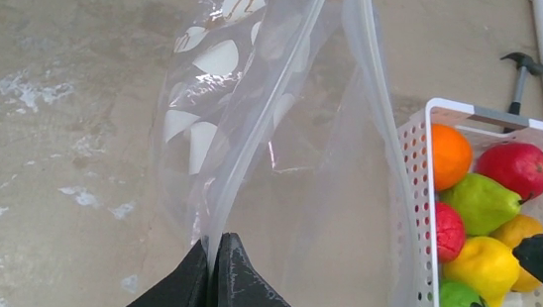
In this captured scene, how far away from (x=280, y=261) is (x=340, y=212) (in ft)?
0.30

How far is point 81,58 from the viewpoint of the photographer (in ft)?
1.41

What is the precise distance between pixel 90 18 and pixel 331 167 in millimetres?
313

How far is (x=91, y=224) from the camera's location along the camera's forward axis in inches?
15.40

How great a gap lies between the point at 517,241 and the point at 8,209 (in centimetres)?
53.8

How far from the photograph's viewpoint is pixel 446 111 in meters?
0.48

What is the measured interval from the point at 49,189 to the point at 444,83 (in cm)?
50.9

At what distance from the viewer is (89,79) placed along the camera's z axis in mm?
428

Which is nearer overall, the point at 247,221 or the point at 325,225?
the point at 247,221

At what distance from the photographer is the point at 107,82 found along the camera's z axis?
1.422ft

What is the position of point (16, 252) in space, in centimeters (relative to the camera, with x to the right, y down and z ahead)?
(-22.9, 8.8, 36.2)

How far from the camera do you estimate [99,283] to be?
38.0cm

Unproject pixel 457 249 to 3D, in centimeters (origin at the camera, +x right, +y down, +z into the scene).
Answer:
(19.3, 10.0, 45.3)

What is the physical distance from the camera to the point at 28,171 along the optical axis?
383 mm

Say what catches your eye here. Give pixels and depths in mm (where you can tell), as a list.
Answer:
- pale zipper strip (265, 126)
- bag (292, 126): 496 mm

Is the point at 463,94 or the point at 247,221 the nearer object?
the point at 247,221

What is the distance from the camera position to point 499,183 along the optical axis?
517 mm

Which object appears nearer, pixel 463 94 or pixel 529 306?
pixel 529 306
